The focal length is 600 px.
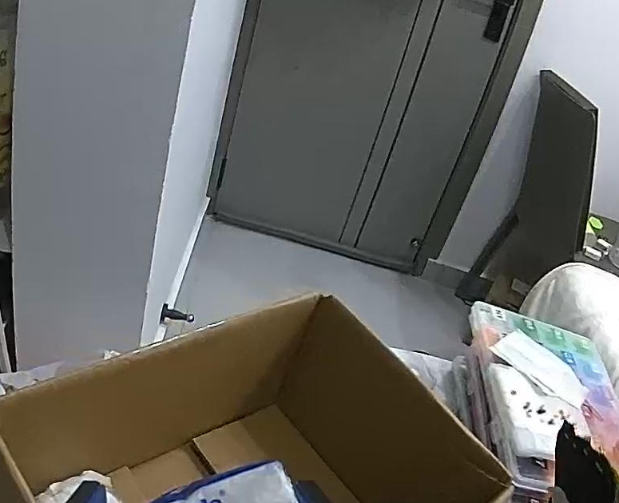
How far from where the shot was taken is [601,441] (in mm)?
380

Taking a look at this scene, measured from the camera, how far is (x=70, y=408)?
0.244 metres

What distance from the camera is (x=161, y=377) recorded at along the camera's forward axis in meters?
0.279

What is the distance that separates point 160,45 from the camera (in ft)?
2.472

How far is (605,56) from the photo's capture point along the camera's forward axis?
160.5 centimetres

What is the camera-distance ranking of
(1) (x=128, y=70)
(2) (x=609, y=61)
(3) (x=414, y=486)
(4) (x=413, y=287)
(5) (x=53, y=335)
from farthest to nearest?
(4) (x=413, y=287) → (2) (x=609, y=61) → (5) (x=53, y=335) → (1) (x=128, y=70) → (3) (x=414, y=486)

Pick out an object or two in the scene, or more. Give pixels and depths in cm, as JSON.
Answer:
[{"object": "open cardboard box", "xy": [399, 394], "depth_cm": 31.3}]

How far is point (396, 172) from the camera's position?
1.857 meters

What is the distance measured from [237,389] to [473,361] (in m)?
0.202

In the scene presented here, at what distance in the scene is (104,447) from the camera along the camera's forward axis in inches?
10.99

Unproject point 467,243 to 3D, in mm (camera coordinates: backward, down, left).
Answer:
(-1971, -38, -535)

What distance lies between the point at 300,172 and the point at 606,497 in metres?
1.766

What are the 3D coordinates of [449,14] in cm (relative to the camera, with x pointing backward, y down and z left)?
(-158.9, -68.4, -41.7)

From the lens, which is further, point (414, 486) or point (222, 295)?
point (222, 295)

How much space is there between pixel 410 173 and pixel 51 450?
170.1cm

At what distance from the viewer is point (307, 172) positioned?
6.165 ft

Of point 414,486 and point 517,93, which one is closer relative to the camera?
point 414,486

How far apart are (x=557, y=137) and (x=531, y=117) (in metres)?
0.243
